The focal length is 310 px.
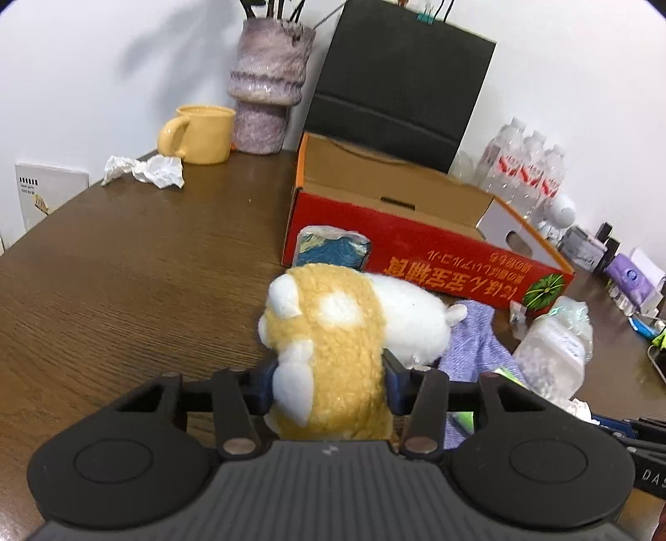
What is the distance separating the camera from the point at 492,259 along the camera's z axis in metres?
0.263

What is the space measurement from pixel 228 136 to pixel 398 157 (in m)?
0.278

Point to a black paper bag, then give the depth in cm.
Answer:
(396, 87), 42.2 cm

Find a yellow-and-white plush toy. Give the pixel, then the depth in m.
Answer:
(333,333), 0.126 m

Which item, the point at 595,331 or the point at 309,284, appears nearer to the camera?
the point at 309,284

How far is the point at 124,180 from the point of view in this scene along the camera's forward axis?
1.042ft

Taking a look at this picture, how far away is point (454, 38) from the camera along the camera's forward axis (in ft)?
1.178

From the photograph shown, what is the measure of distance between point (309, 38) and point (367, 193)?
0.286 meters

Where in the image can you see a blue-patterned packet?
(330, 247)

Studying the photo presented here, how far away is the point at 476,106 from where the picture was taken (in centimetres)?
51.4

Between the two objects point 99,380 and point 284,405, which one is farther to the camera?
point 99,380

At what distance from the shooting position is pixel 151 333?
0.567 ft

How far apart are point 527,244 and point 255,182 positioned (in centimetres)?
39.0

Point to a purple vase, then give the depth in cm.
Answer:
[266,108], 45.4 cm

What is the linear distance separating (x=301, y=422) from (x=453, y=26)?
56.2 centimetres

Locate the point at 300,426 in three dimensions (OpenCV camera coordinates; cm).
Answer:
(-1.2, 5.6, 10.9)

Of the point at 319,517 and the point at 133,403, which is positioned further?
the point at 133,403

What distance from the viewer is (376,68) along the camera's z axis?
0.406 meters

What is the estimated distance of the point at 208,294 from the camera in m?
0.215

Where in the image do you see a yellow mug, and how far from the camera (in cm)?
(204, 133), 38.0 cm

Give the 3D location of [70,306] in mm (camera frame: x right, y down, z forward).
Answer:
(-184, 20, 162)

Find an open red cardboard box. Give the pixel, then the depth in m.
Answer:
(424, 254), 0.257 m

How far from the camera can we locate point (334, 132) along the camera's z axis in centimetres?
46.9
